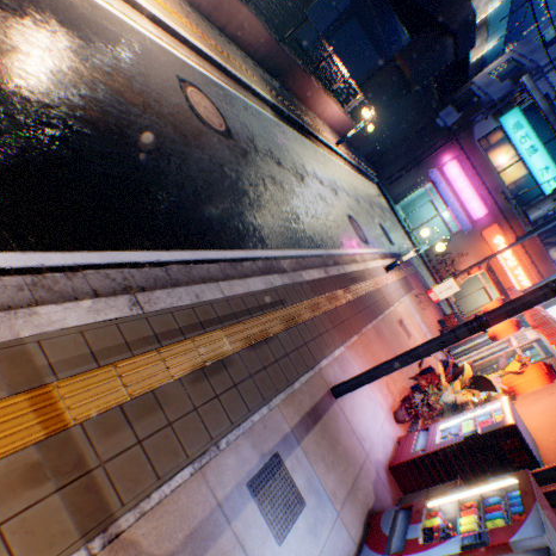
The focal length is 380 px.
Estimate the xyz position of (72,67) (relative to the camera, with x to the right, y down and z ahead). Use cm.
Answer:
(-273, -276, 558)

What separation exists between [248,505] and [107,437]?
1.49 meters

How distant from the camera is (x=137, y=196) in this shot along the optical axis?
5.11 m

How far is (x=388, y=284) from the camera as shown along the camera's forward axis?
523 inches

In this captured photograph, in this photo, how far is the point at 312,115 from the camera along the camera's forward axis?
63.0ft

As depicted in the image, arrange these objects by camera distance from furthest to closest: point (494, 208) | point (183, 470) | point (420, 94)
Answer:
point (420, 94) > point (494, 208) > point (183, 470)

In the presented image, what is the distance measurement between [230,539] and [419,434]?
4.50 m

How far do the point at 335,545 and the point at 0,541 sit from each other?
3313 mm

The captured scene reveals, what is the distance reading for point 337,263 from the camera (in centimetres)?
1044

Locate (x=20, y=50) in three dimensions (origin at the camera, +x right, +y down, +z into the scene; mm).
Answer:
(-2982, -2606, 4926)

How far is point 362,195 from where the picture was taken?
2058cm

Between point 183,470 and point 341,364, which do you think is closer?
point 183,470

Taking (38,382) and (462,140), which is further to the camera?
(462,140)

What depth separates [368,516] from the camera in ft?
15.6

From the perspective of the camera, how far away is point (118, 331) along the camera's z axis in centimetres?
342

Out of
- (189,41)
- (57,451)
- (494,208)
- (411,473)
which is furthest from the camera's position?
(494,208)

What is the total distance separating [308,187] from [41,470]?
10988 millimetres

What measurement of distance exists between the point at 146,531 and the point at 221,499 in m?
0.77

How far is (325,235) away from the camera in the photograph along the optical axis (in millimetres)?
10983

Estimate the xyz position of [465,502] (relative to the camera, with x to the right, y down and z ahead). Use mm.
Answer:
(2192, 2628, 4091)

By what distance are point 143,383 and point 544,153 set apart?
30.1m

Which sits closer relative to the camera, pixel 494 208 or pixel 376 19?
pixel 494 208

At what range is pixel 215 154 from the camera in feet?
25.7
